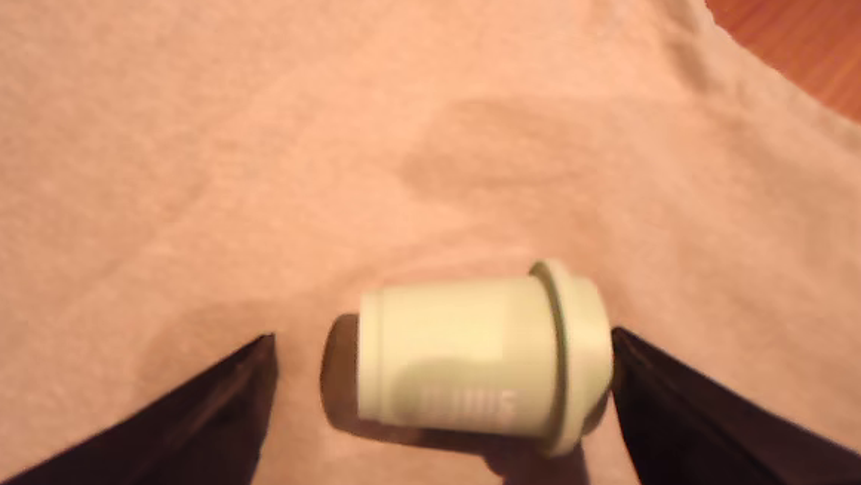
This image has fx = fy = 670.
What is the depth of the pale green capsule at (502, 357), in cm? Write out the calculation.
True size ≈ 4.4 cm
Opposite edges: (357, 357), (611, 357)
Apparent size = 611 - 357 = 254 px
Depth = focal length × true size / apparent size = 670 × 4.4 / 254 = 11.6 cm
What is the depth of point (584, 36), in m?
0.19
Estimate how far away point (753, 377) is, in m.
0.15
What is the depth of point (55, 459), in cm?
8.4
